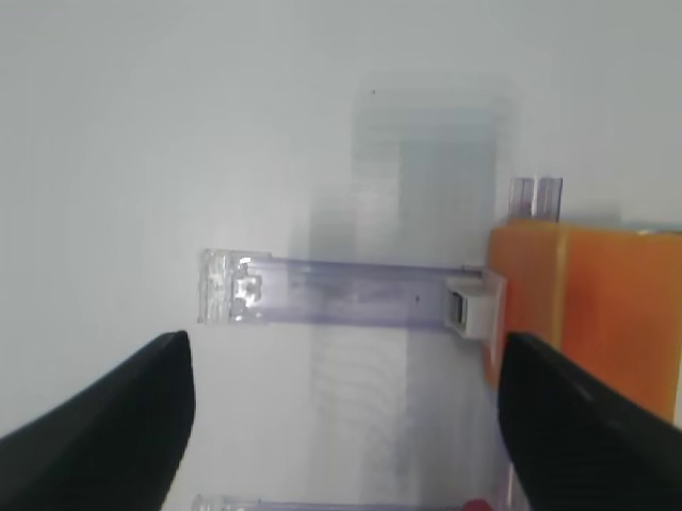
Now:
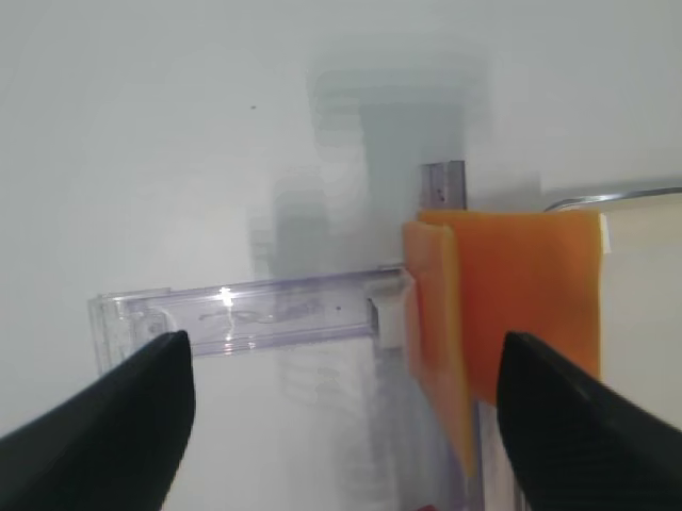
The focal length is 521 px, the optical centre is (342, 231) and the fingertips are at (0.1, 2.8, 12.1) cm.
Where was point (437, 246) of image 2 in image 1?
[551, 243]
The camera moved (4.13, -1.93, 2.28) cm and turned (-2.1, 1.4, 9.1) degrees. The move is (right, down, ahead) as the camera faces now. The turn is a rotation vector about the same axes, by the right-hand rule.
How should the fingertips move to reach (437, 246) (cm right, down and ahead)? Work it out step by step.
Match in image 1: (551, 243)
Lens distortion: small
With the camera's turn undone = (551, 243) rotated by (2.1, -1.4, -9.1) degrees = (534, 192)
Shift in x = 534 - 437 = 97 px
Pixels from centre = 534 - 342 = 192 px
Depth = (focal length · move right - pixels from centre · move ahead) / shift = (521 · 4.13 - 192 · 2.28) / 97 = (2151.73 - 437.76) / 97 = 1713.97 / 97 = 17.7 cm
Right of the camera = (x - centre x) · depth / focal length = (437 - 342) · 17.7 / 521 = 3.2 cm
Down from the camera = (y - centre y) · depth / focal length = (246 - 231) · 17.7 / 521 = 0.5 cm
From the fingertips = (right, down, depth) - fingertips = (3.2, 0.5, 17.7) - (0.1, 2.8, 12.1) = (3.1, -2.3, 5.6) cm
Between the fingers? no
